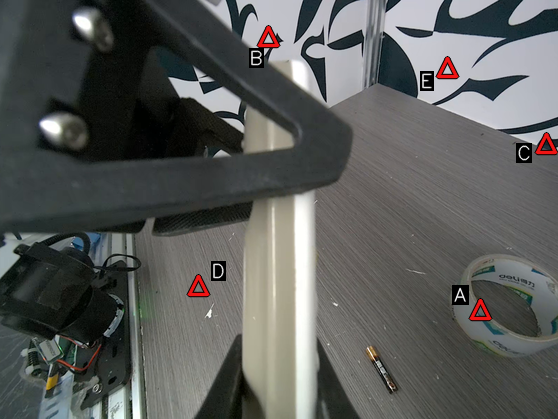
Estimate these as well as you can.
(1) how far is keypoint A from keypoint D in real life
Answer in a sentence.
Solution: It comes to 35.7cm.
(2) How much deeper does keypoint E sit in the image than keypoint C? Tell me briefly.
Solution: 9.3cm behind.
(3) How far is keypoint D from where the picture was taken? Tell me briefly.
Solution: About 37.3cm from the camera.
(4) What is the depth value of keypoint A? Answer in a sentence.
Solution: I'd say 23.4cm.
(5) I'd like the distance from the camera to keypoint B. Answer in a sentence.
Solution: It's 53.9cm away.
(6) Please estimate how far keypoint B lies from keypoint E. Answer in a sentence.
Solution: I'd say 40.5cm.
